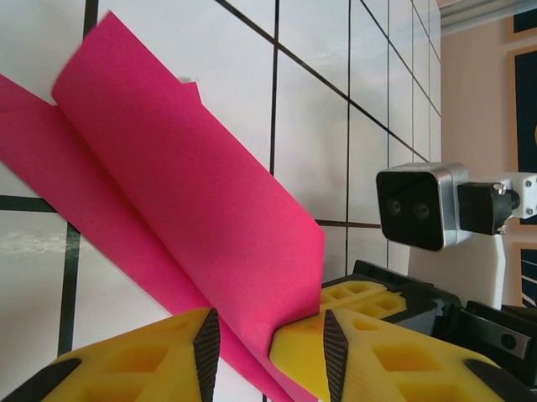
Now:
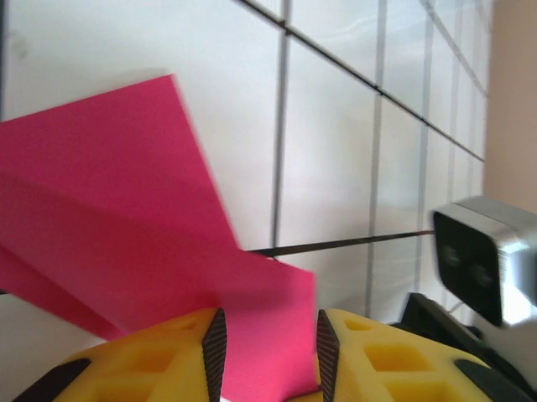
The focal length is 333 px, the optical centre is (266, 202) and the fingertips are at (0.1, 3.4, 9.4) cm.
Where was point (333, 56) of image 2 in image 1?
[313, 70]
